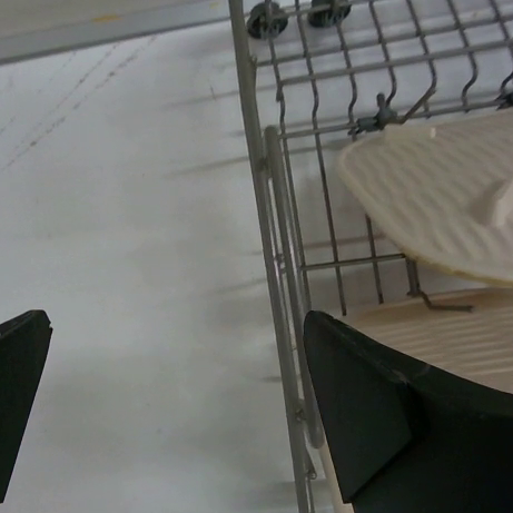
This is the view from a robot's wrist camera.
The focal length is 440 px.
Query: Gripper needs to go left or right to reach the dish rack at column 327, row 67? Tell me briefly.
Result: Right for the dish rack.
Query: Ignoring left-right and up-down, how far ahead of the fingers along the tool axis is the dish rack? Tell me briefly.
Result: Still 29.9 cm.
